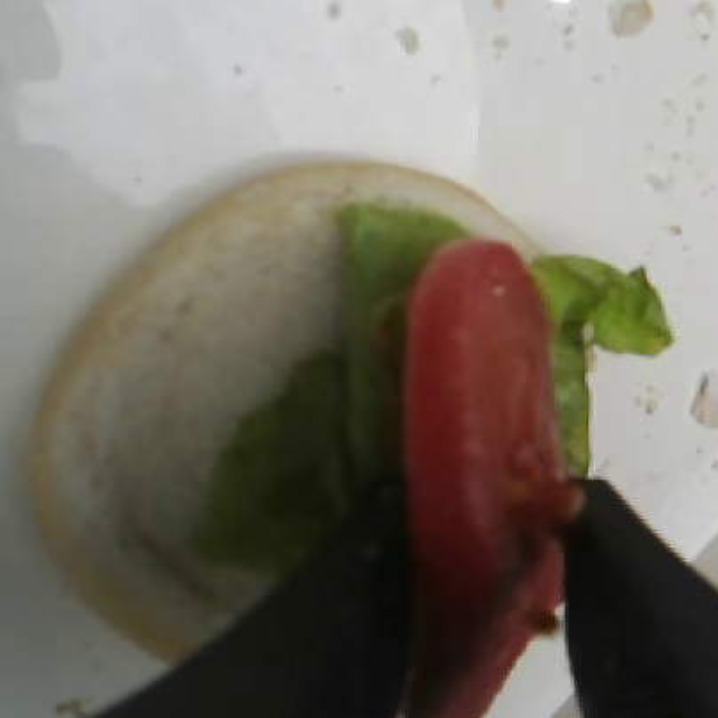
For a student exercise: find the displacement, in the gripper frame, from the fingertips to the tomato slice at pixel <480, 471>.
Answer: left 0.2 cm / up 2.0 cm / back 1.6 cm
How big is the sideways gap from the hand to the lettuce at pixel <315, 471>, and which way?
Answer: left 2.7 cm
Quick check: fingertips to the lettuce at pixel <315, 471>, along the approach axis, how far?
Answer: 1.6 cm
